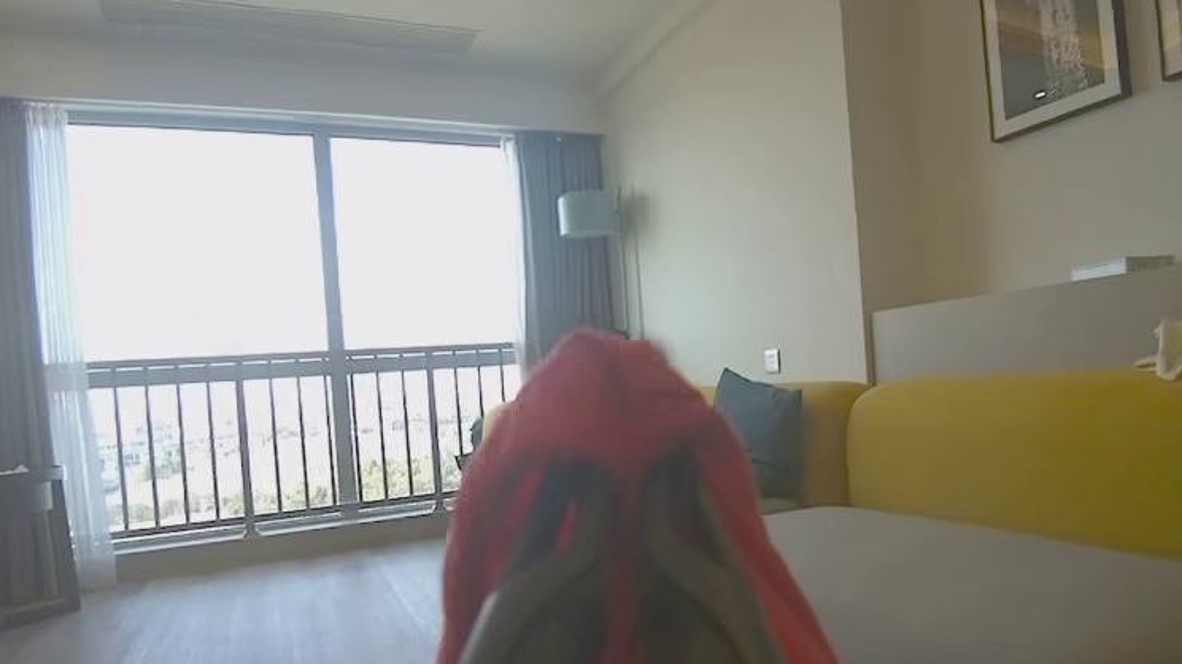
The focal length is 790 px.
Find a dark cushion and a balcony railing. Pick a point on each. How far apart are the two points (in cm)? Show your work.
Dark cushion: pixel (758, 407), depth ≈ 217.3 cm
Balcony railing: pixel (258, 439), depth ≈ 329.3 cm
Offset across the image ≈ 195.6 cm
Depth offset = 329.3 - 217.3 = 112.0 cm
Total distance = √(offset across the image² + depth offset²) = √(195.6² + 112.0²) = 225.4 cm
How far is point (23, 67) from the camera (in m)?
2.864
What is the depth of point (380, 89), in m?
3.427
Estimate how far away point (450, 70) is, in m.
3.569
